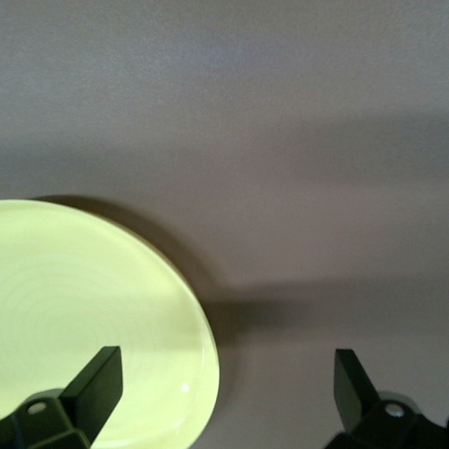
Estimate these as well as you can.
1. alignment move for the yellow plate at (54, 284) (centimetres)?
10.2 cm to the left / 2.2 cm up
2. How far in front of the tool tip does the yellow plate sit along the approach axis, ignoring sideways offset (centimetres)?
about 4.3 cm
